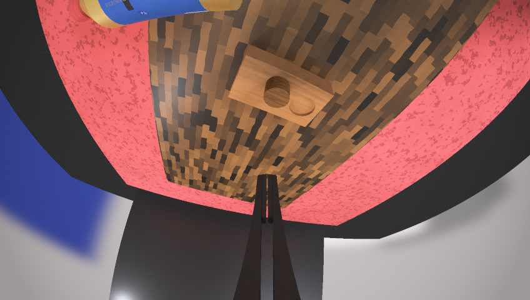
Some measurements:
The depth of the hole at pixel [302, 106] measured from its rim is 0.3 cm.
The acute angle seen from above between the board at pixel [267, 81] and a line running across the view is 24 deg.
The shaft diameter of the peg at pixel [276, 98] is 2.0 cm.
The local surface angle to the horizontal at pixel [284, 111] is 0 deg.
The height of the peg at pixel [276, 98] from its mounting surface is 1.6 cm.
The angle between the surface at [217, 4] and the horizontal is 48 deg.
